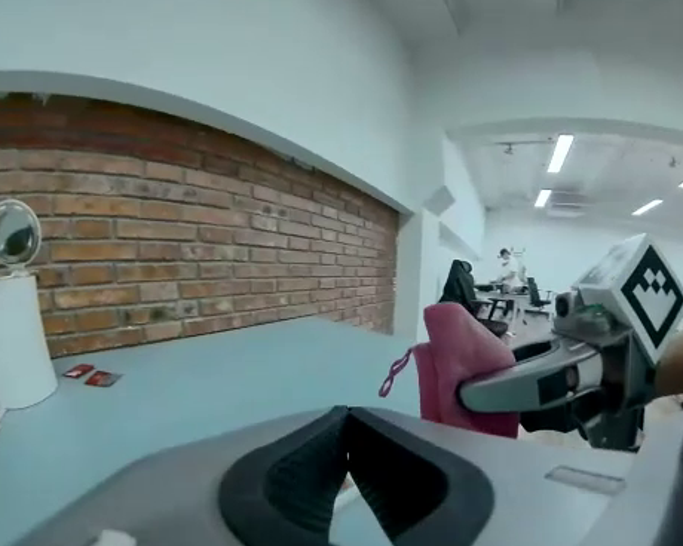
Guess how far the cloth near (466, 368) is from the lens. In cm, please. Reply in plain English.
The cloth near (466, 368) is at a depth of 14.1 cm.
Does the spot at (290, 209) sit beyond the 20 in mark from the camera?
Yes.
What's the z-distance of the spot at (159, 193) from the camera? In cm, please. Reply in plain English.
The spot at (159, 193) is at a depth of 53.4 cm.
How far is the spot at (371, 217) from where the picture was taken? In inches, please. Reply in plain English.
From the lens, the spot at (371, 217) is about 55.0 in away.
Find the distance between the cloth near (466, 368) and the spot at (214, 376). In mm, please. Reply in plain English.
Between the cloth near (466, 368) and the spot at (214, 376), the distance is 463 mm.
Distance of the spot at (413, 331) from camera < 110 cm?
No.
